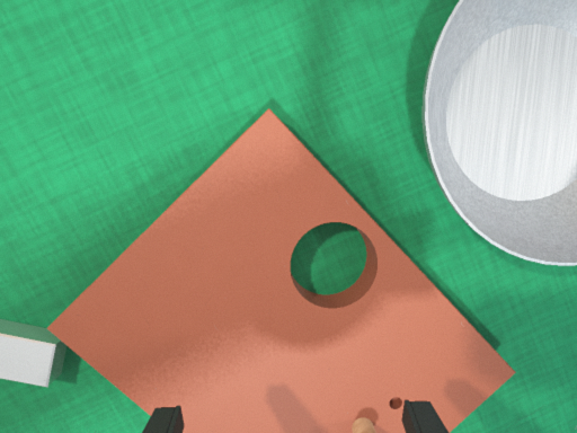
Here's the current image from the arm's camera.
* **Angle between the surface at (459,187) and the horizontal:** 45 degrees
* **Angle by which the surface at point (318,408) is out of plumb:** 90 degrees
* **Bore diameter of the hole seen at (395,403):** 0.3 inches
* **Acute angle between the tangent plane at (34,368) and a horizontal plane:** 0 degrees
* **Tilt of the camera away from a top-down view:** 9 degrees
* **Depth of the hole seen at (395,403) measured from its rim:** 0.2 inches
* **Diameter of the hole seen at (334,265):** 1.7 inches
